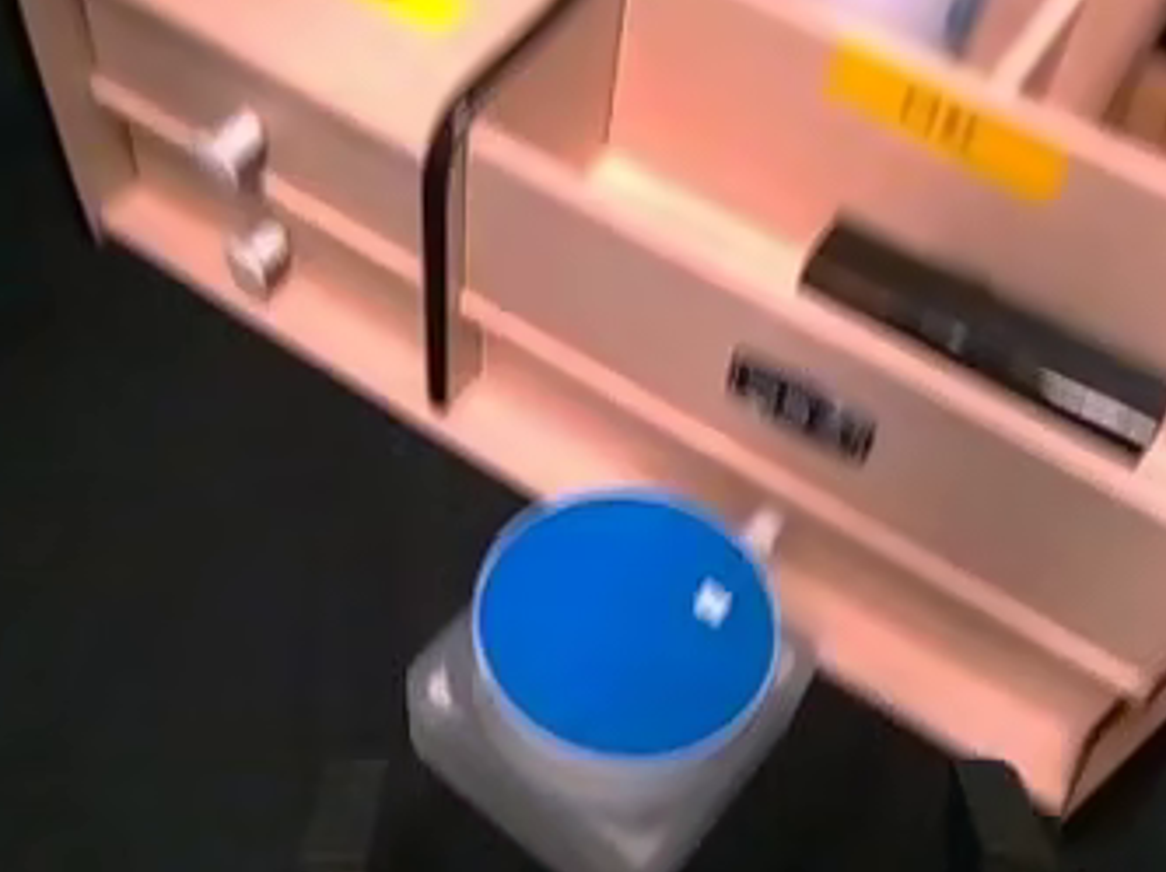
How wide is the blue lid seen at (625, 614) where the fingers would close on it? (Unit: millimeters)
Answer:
Maybe 52 mm.
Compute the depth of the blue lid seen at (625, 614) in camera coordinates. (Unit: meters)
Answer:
Roughly 0.242 m from the viewpoint.
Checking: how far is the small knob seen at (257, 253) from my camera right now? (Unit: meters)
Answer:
Somewhere near 0.325 m.
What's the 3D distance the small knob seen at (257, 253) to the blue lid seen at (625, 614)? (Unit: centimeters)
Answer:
Roughly 13.8 cm in a straight line.
